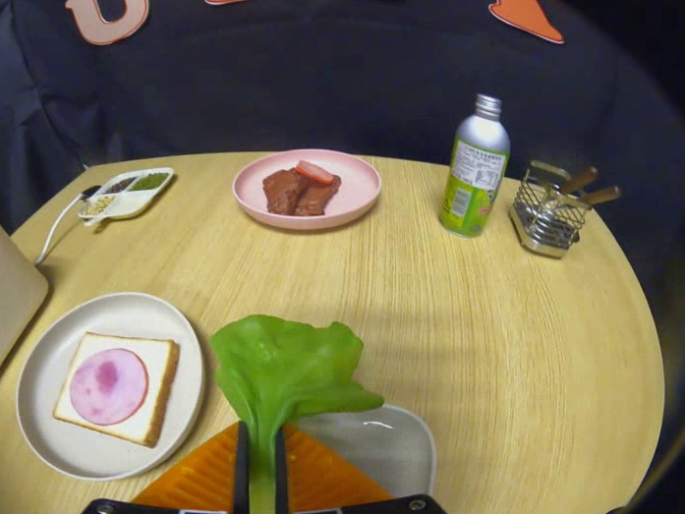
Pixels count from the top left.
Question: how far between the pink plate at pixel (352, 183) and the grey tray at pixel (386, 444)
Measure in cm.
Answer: 38.0

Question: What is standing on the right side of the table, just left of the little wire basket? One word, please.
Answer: Bottle

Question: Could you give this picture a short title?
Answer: Robot Gripper at a Round Table

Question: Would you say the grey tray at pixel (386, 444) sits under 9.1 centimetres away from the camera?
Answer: No

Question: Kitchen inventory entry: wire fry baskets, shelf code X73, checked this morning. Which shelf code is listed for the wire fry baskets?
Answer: The wire fry baskets are listed under shelf code X73.

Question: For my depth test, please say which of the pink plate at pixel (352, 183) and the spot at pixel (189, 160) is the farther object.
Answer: spot at pixel (189, 160)

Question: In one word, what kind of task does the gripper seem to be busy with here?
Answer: Cooking

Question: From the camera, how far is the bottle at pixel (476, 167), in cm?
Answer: 31.2

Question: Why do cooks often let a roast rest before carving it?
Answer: To keep the juices in

